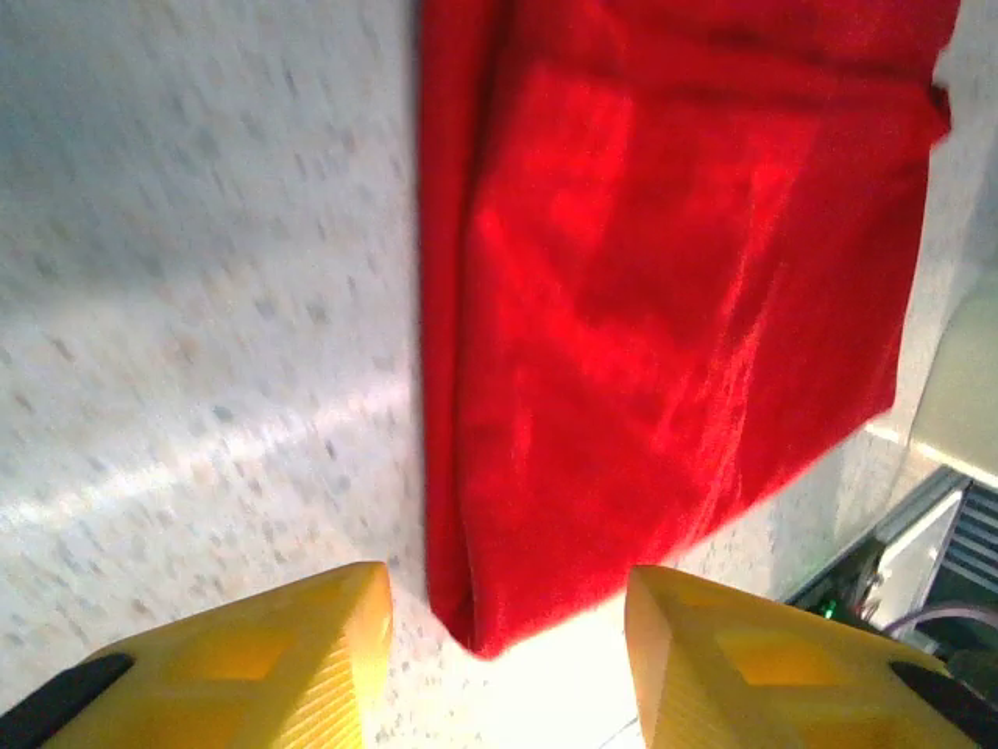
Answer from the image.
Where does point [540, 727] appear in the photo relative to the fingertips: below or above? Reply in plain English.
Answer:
In the photo, point [540, 727] is below the fingertips.
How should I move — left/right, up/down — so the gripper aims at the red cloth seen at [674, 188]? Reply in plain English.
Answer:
Move 4.8 centimetres right and 4.1 centimetres up to align with the red cloth.
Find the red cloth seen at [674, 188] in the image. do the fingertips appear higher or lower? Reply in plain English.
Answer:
In the image, the fingertips appear lower than the red cloth seen at [674, 188].
